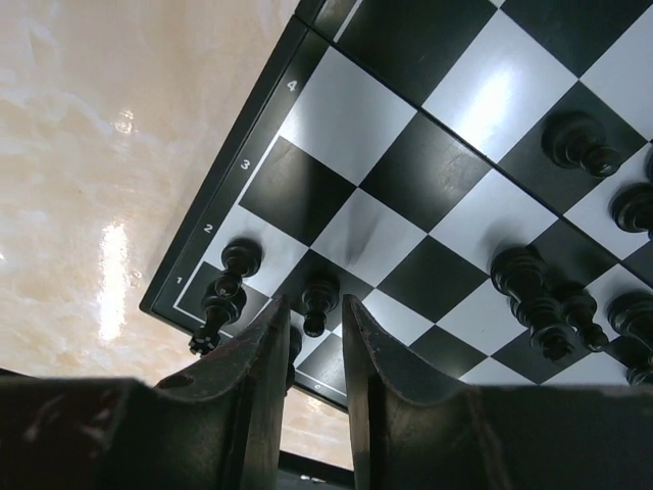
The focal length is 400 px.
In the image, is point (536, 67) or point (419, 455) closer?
point (419, 455)

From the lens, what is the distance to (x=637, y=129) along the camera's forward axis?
11.9 cm

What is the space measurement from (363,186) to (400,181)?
0.49 inches

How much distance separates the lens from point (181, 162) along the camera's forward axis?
158mm

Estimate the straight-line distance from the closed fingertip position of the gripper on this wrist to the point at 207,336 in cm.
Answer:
4.4

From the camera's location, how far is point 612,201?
5.19 inches

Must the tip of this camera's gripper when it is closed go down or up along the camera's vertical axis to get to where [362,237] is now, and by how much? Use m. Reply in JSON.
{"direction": "up", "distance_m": 0.024}

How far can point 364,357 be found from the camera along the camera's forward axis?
0.290 ft

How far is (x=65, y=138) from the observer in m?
0.156

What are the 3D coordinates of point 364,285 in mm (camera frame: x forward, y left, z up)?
(161, -15, -15)

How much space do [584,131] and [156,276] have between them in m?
0.165

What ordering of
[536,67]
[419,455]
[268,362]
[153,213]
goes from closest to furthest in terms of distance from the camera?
[419,455] → [268,362] → [536,67] → [153,213]

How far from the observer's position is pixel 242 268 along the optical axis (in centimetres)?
15.1

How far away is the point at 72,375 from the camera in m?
0.242

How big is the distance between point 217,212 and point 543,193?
0.115 m

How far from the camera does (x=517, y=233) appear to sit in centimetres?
14.2

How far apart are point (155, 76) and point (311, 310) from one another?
0.335 ft

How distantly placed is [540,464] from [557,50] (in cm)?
11.7

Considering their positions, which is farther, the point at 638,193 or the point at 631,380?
the point at 631,380

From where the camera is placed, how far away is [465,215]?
140 millimetres

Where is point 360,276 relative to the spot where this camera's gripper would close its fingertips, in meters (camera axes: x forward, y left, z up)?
(0.010, -0.017, 0.009)

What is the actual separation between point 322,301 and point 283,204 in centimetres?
4.1

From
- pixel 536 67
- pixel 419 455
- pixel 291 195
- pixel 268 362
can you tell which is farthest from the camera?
pixel 291 195

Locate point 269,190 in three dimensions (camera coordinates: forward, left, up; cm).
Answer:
(14.2, 2.0, 2.1)

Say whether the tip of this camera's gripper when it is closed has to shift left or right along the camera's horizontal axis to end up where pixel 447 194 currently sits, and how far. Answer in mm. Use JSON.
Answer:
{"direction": "right", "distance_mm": 45}

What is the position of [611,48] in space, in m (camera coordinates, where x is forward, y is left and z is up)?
(0.108, -0.078, 0.055)
